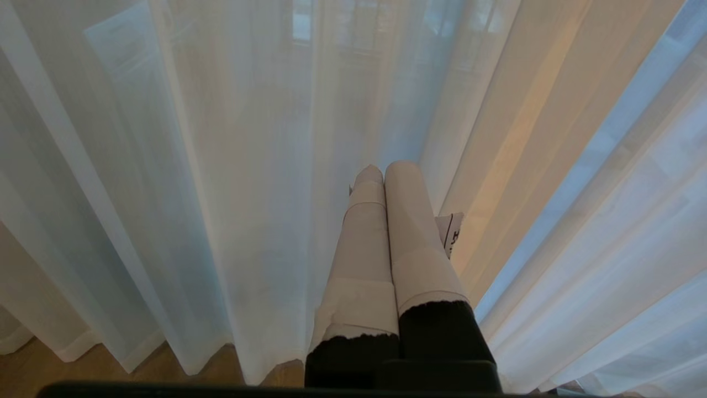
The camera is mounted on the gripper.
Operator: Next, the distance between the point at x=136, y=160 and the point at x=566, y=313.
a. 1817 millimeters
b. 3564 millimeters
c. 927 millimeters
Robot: c
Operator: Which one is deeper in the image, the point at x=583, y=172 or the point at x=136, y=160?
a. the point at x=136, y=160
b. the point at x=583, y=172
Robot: a
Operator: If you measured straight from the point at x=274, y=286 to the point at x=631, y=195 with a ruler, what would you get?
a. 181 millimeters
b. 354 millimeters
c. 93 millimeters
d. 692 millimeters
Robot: d
